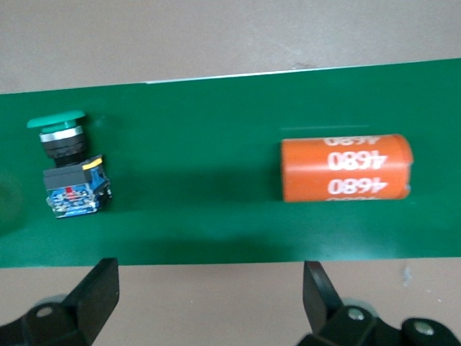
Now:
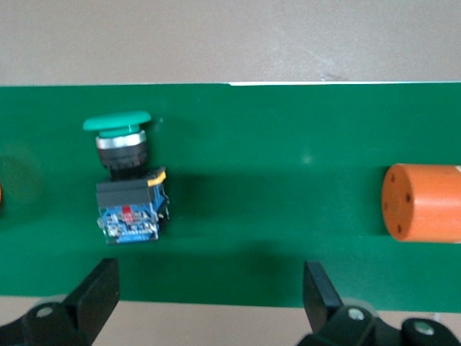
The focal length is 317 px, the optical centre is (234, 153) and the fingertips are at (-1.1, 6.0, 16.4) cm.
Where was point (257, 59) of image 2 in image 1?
[235, 54]
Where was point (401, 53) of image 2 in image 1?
[361, 40]
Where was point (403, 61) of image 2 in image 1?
[363, 47]
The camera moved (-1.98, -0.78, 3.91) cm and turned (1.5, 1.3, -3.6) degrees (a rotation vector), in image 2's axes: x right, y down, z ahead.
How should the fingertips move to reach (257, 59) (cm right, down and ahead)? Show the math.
Same point in image 1: (235, 54)
Lens distortion: small
Without the rotation = (235, 54) rotated by (-1.5, -1.3, 3.6) degrees = (234, 63)
Disparity in x = 234 - 257 = -23 px
Pixels from centre = 234 - 234 = 0 px
Depth = (focal length * move right - pixels from centre * move ahead) / disparity = (317 * (-1.98) - 0 * 3.91) / (-23) = (-627.66 - 0) / (-23) = -627.66 / (-23) = 27.3 cm
Right of the camera = (x - centre x) * depth / focal length = (257 - 234) * 27.3 / 317 = 2.0 cm
Down from the camera = (y - centre y) * depth / focal length = (59 - 153) * 27.3 / 317 = -8.1 cm
Offset = (right, down, depth) - fingertips = (2.0, -8.1, 27.3) - (-1.1, 6.0, 16.4) = (3.1, -14.1, 10.9) cm
Would the fingertips close on that exact spot? no
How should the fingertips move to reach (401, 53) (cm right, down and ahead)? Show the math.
Same point in image 1: (361, 40)
Lens distortion: small
Without the rotation = (361, 40) rotated by (-1.5, -1.3, 3.6) degrees = (358, 58)
Disparity in x = 358 - 401 = -43 px
Pixels from centre = 358 - 234 = 124 px
Depth = (focal length * move right - pixels from centre * move ahead) / disparity = (317 * (-1.98) - 124 * 3.91) / (-43) = (-627.66 - 484.84) / (-43) = -1112.5 / (-43) = 25.9 cm
Right of the camera ≈ 13.8 cm
Down from the camera ≈ -8.3 cm
Offset = (right, down, depth) - fingertips = (13.8, -8.3, 25.9) - (-1.1, 6.0, 16.4) = (14.9, -14.3, 9.5) cm
Would the fingertips close on that exact spot? no
